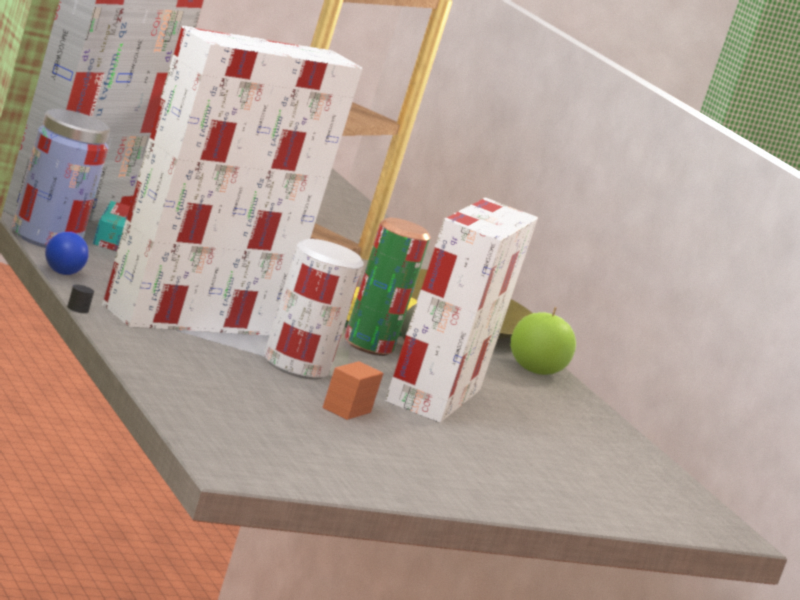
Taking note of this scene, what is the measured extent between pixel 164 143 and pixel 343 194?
2.684 feet

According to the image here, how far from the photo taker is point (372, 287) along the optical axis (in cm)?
234.7

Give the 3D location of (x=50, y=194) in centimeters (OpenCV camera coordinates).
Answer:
(-35.3, -10.7, 235.0)

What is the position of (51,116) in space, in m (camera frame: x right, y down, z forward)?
(-0.351, -0.185, 2.345)

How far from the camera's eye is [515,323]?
2.600m

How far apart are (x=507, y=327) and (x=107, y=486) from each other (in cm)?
173.9

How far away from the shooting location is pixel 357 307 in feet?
7.750

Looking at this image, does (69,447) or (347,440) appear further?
(69,447)

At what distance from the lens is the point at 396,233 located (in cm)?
232.8

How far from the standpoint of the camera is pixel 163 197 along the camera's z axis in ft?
7.152

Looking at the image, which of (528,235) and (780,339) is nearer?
(528,235)

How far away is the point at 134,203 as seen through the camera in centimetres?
221.7

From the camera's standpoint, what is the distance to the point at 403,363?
2.223m

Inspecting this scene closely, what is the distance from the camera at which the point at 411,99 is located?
2.660 meters

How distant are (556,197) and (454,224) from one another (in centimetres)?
81.2

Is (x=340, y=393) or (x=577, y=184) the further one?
(x=577, y=184)

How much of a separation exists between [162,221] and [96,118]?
303 mm
